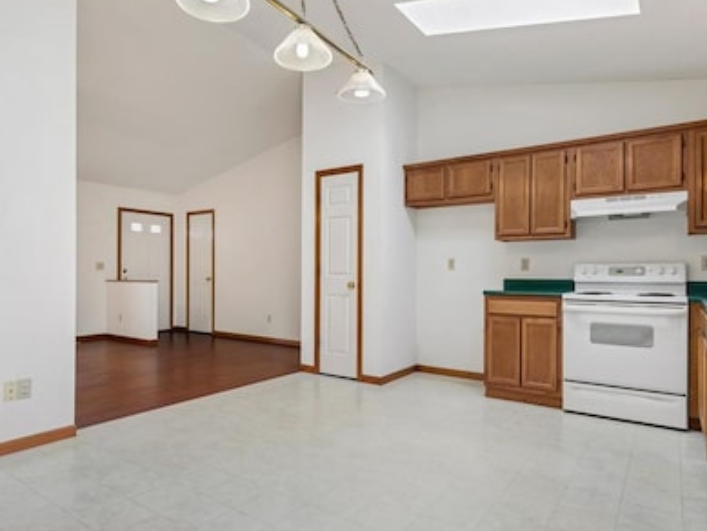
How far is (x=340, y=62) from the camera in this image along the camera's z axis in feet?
16.1

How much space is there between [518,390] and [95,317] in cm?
632

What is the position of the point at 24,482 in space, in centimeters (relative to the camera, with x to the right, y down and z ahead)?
(-167, 110, 238)

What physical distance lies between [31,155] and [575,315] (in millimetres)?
3897

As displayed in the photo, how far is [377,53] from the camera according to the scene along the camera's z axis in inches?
175

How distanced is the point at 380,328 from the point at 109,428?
96.3 inches

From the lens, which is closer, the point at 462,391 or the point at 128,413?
the point at 128,413

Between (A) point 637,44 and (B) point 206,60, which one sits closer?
(A) point 637,44

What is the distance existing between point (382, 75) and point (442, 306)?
7.65ft

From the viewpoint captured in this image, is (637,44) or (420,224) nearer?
(637,44)

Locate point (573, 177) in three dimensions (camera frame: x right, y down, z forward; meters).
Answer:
(1.80, -0.72, 4.13)

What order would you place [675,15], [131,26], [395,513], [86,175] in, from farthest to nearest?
[86,175] → [131,26] → [675,15] → [395,513]

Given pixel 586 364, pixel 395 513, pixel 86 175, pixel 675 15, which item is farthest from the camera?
pixel 86 175

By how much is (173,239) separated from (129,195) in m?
1.03

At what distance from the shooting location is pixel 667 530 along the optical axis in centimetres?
209

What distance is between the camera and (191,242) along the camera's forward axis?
8301 millimetres

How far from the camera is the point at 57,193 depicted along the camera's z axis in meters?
3.00

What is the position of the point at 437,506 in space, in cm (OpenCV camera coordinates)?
(38, 112, 225)

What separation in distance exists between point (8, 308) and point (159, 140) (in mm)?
4384

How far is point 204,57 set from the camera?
16.8ft

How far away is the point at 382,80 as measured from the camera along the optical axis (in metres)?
4.63

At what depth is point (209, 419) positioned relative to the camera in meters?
3.48

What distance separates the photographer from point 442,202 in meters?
4.84
